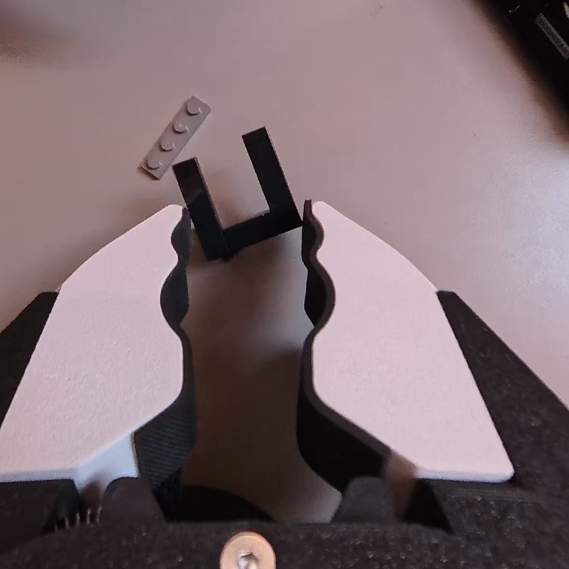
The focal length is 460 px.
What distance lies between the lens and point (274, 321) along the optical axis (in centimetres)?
15.9

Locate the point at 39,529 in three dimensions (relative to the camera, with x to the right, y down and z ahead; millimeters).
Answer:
(-30, 29, 57)

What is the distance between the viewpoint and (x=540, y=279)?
15.3cm

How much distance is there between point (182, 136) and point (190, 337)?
73 mm

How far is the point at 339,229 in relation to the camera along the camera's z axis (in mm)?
114

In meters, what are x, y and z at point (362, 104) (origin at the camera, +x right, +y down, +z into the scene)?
(0.027, -0.064, 0.159)

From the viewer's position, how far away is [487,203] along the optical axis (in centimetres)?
15.5

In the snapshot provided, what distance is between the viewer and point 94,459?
64 millimetres

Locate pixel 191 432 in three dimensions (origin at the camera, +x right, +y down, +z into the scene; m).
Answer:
(-0.016, 0.024, 0.077)

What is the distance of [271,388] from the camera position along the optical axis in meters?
0.16

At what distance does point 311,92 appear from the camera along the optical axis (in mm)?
161

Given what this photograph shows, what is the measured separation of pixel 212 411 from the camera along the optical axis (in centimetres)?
15.9

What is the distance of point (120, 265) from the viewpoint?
9.9 centimetres
